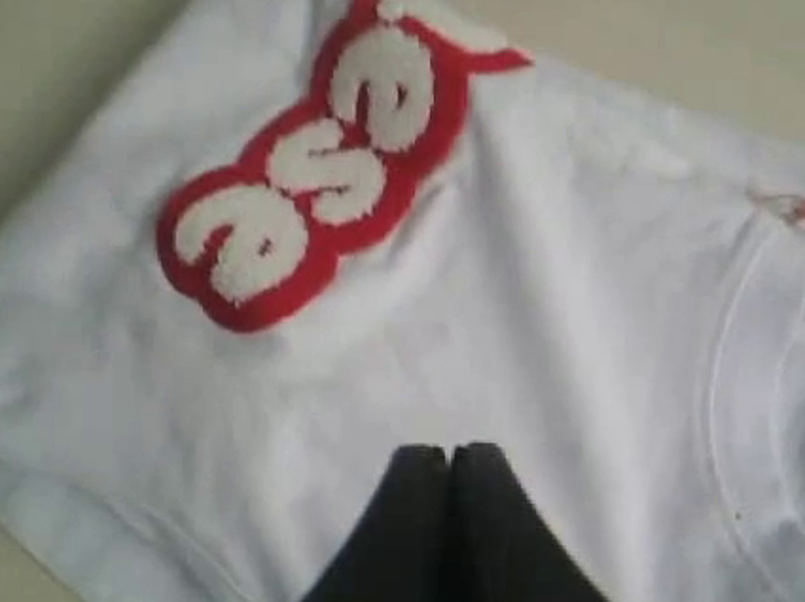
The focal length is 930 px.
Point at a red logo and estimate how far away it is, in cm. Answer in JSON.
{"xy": [252, 235], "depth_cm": 31.7}
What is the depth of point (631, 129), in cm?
33.6
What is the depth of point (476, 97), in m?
0.346
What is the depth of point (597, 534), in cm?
28.0
